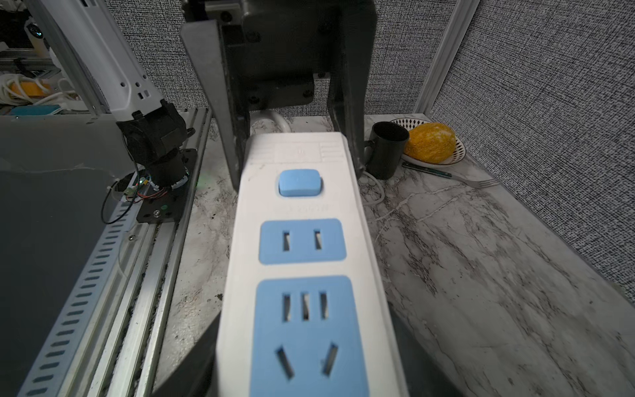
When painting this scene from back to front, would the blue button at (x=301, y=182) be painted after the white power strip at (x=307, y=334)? No.
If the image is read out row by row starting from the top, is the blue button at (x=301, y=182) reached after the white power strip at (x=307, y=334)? No.
